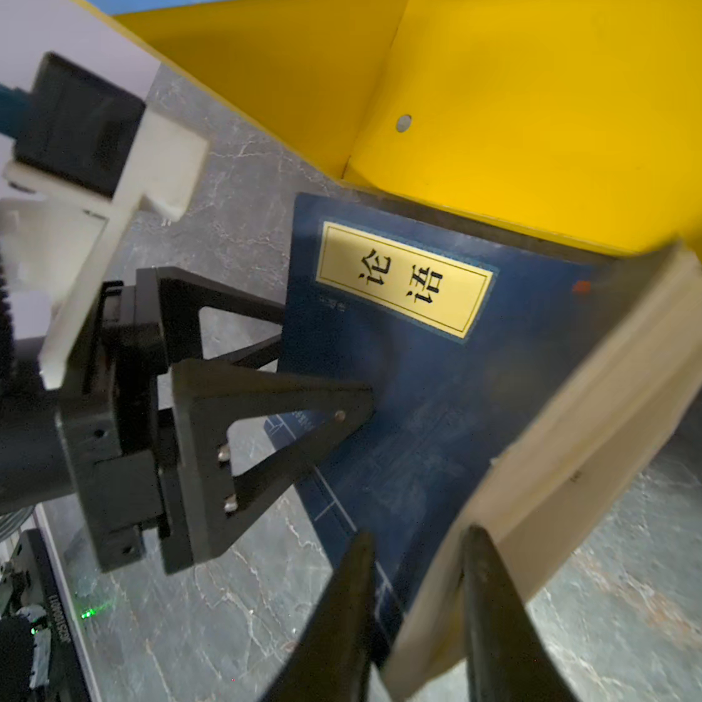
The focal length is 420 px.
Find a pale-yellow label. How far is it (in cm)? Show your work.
Pixel: (433, 288)
Edge pixels: (389, 307), (410, 245)
Size in pixels = sqrt((410 - 389)**2 + (307 - 245)**2) = 65 px
Real size ~ 2.8 cm
Distance = focal length * real size / size in pixels = 420 * 2.8 / 65 = 18.1 cm
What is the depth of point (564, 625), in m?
0.153
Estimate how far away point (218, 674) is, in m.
0.243
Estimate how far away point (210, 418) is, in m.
0.128
